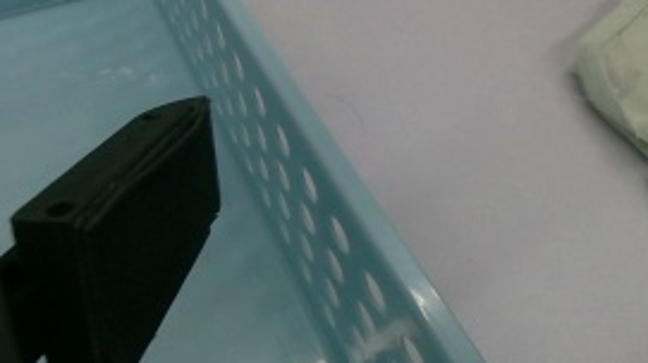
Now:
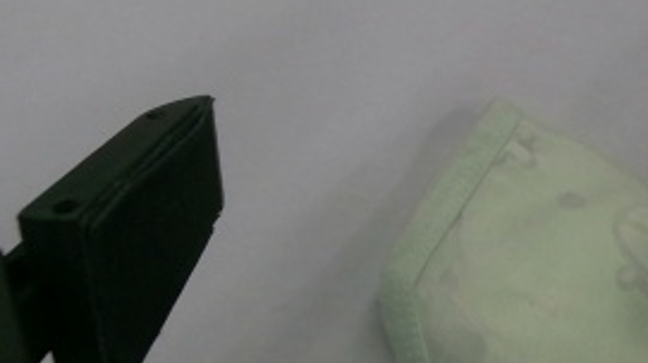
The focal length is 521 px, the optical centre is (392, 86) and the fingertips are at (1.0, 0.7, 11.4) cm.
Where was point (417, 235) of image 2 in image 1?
[598, 32]
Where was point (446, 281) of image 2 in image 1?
[617, 49]
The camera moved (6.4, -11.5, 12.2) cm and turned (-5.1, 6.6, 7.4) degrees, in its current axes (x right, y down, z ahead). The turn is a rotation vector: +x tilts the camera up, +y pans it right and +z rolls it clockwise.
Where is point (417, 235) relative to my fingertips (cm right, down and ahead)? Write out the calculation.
Same point in image 1: (598, 32)
Lens distortion: small
Corrected for the turn = (598, 32) rotated by (5.1, -6.6, -7.4) degrees = (523, -34)
Shift in y = -34 - 235 = -269 px
Pixels from centre = -34 - 86 = -120 px
Depth = (focal length * move down - pixels from centre * move ahead) / shift = (521 * (-11.5) - (-120) * 12.2) / (-269) = (-5991.5 - (-1464)) / (-269) = -4527.5 / (-269) = 16.8 cm
Right of the camera = (x - centre x) * depth / focal length = (417 - 392) * 16.8 / 521 = 0.8 cm
Down from the camera = (y - centre y) * depth / focal length = (235 - 86) * 16.8 / 521 = 4.8 cm
From the fingertips = (right, down, depth) - fingertips = (0.8, 4.8, 16.8) - (1.0, 0.7, 11.4) = (-0.2, 4.1, 5.4) cm
Between the fingers? no
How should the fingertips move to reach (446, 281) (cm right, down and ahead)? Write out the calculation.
Same point in image 1: (617, 49)
Lens distortion: small
Corrected for the turn = (617, 49) rotated by (5.1, -6.6, -7.4) degrees = (542, -20)
Shift in y = -20 - 281 = -301 px
Pixels from centre = -20 - 86 = -106 px
Depth = (focal length * move down - pixels from centre * move ahead) / shift = (521 * (-11.5) - (-106) * 12.2) / (-301) = (-5991.5 - (-1293.2)) / (-301) = -4698.3 / (-301) = 15.6 cm
Right of the camera = (x - centre x) * depth / focal length = (446 - 392) * 15.6 / 521 = 1.6 cm
Down from the camera = (y - centre y) * depth / focal length = (281 - 86) * 15.6 / 521 = 5.8 cm
From the fingertips = (right, down, depth) - fingertips = (1.6, 5.8, 15.6) - (1.0, 0.7, 11.4) = (0.6, 5.1, 4.2) cm
Between the fingers? no
